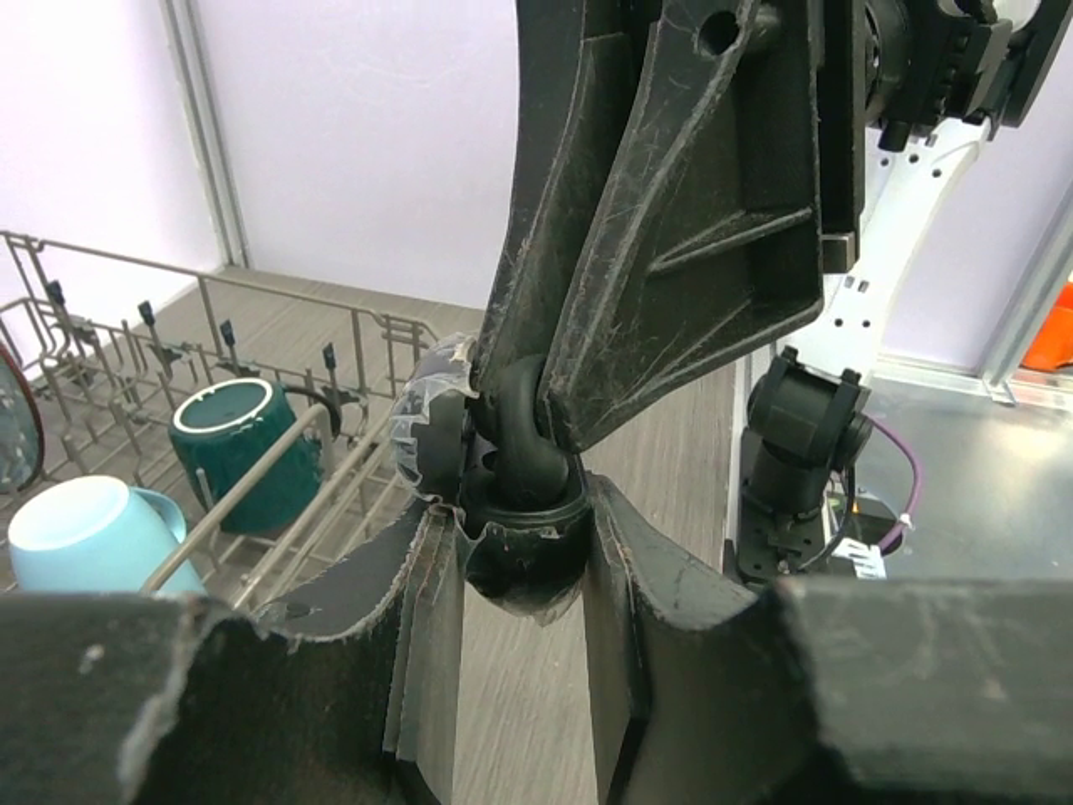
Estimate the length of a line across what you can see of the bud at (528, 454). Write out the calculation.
Physical size ≈ 2.6 cm
Opposite edges: (508, 365), (540, 506)
Size in the image = √((540 - 508)² + (506 - 365)²) = 145 px
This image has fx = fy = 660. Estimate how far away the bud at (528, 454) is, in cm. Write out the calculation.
Depth = focal length · physical size / size in the image = 660 · 2.6 / 145 = 11.8 cm
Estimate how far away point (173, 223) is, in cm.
85.0
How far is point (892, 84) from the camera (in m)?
0.233
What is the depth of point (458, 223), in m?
0.839
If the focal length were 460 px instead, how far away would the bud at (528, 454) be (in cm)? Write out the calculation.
Depth = focal length · physical size / size in the image = 460 · 2.6 / 145 = 8.2 cm
